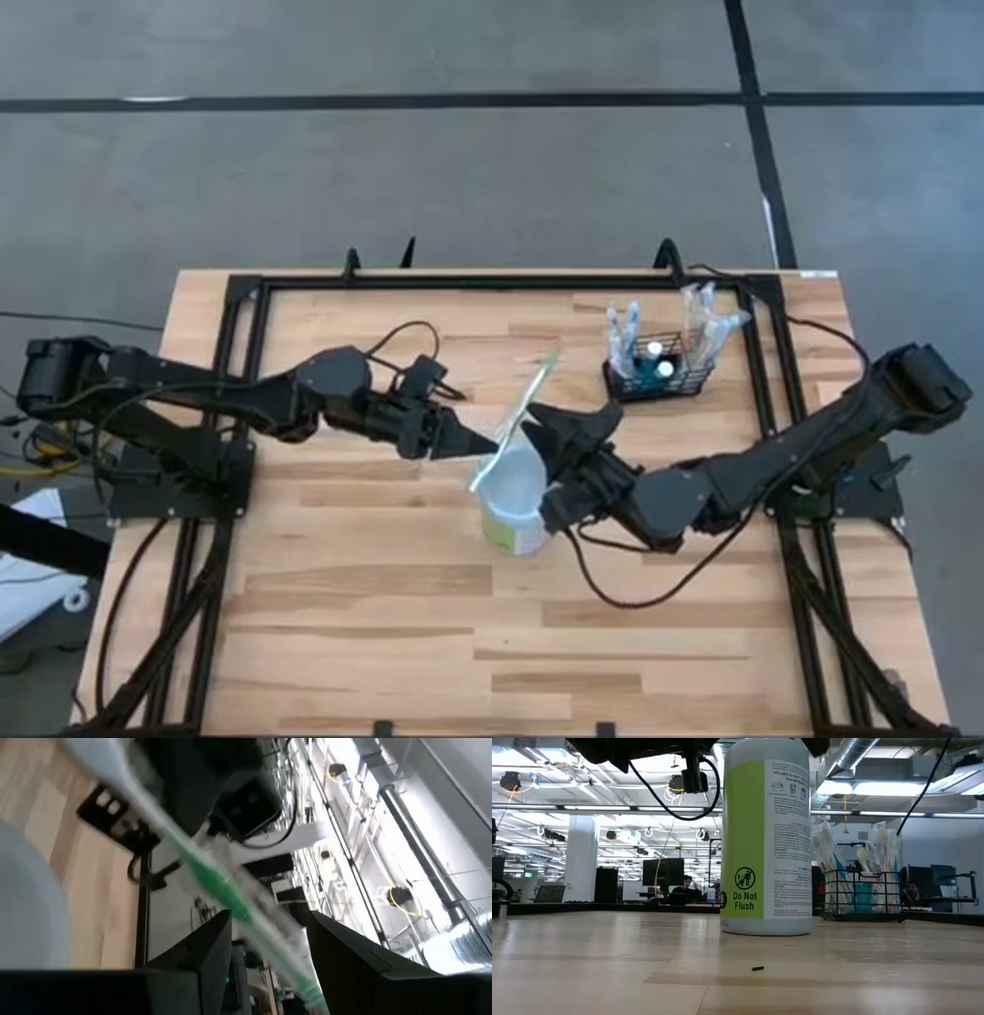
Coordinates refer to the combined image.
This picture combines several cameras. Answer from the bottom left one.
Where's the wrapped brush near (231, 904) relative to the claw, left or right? left
